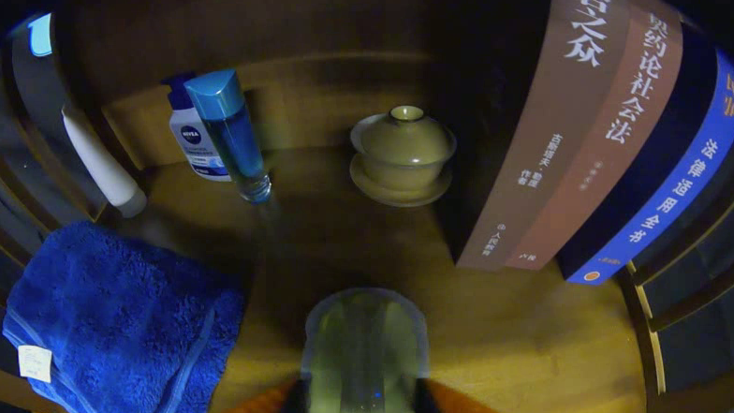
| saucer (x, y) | (401, 197) |
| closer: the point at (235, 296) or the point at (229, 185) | point at (235, 296) |
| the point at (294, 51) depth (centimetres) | 23.3 |
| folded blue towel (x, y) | (122, 331) |
